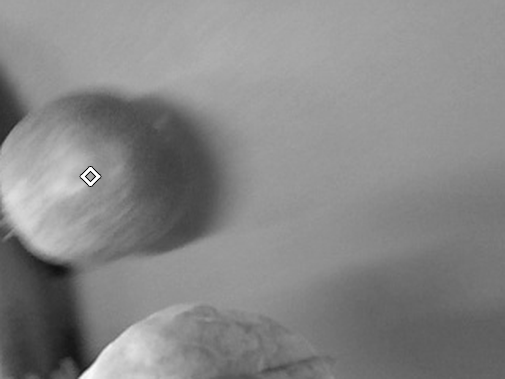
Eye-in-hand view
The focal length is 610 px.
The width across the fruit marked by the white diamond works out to 0.079 m.
